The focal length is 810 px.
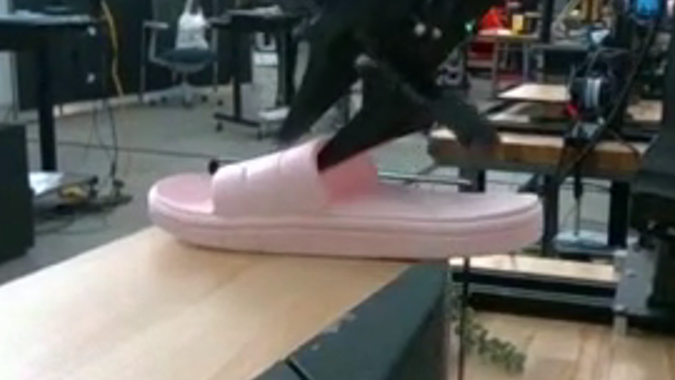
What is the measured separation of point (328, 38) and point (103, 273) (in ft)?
0.63

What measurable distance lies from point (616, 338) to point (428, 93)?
34.8 centimetres

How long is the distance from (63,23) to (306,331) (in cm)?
412.6

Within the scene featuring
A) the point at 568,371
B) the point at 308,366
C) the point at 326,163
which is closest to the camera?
the point at 308,366

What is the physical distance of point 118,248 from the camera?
0.55 meters

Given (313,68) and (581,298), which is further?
(581,298)

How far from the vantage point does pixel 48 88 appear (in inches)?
176.28

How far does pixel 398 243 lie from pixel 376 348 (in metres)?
0.41

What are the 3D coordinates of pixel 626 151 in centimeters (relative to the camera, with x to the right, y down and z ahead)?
(63.7, -8.5, 171.4)

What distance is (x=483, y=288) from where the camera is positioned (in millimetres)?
828

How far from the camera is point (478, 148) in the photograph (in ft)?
1.77

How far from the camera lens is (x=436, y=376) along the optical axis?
0.09m

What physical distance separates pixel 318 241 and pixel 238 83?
205.15 inches

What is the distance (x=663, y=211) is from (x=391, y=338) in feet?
2.30

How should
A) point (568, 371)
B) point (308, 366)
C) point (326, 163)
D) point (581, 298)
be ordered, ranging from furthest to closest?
point (581, 298) → point (568, 371) → point (326, 163) → point (308, 366)

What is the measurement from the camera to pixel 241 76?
222.76 inches

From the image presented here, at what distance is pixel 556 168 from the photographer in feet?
5.92

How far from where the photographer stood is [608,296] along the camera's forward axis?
2.629 feet

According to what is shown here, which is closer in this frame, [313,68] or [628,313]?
[313,68]

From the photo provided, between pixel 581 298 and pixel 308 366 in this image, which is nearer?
pixel 308 366

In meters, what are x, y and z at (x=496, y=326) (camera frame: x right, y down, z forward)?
(0.153, 0.131, 0.772)

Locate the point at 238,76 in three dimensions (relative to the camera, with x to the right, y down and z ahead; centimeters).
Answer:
(-62.0, -75.7, 562.4)

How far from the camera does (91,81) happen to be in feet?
15.87
